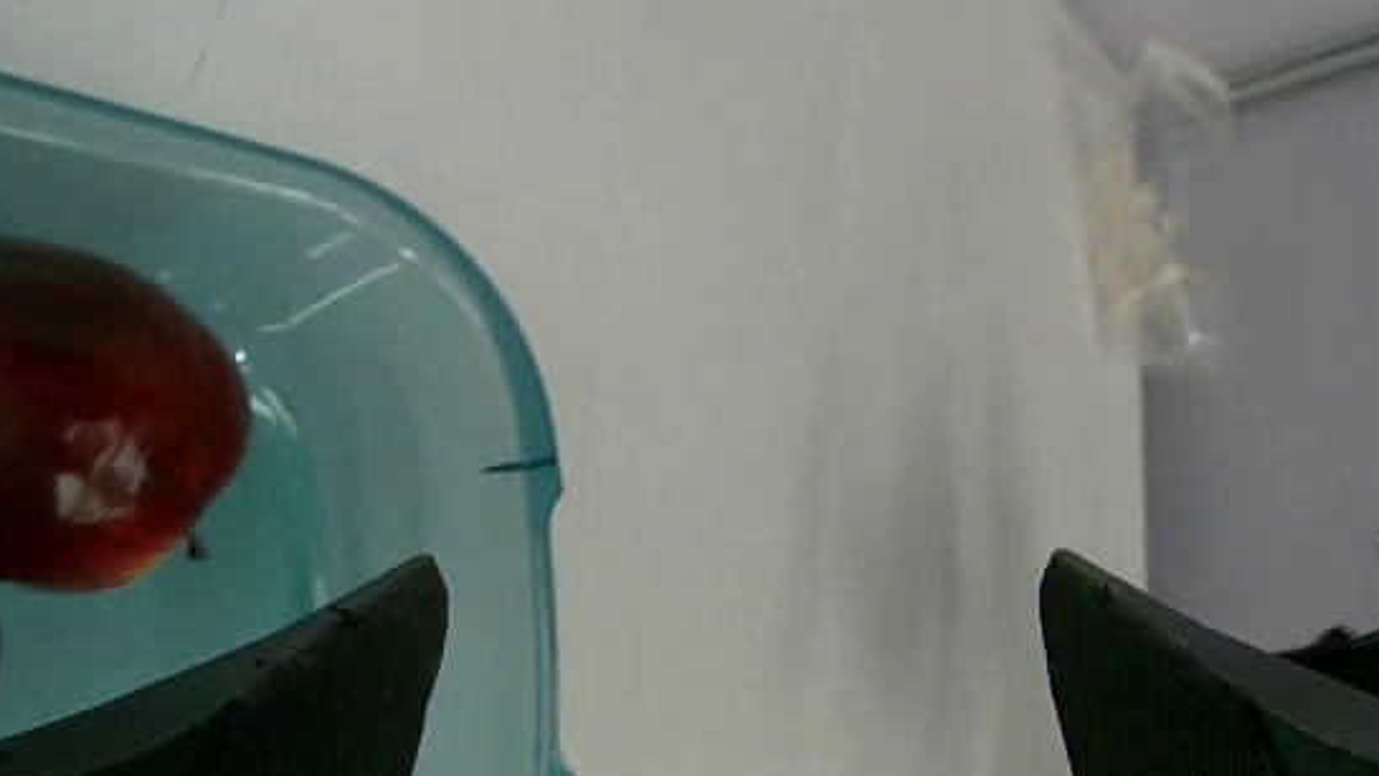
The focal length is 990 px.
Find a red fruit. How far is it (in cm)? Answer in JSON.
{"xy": [72, 409], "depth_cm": 20.8}
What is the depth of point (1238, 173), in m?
0.923
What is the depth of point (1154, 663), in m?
0.108
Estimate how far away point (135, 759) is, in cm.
7.6
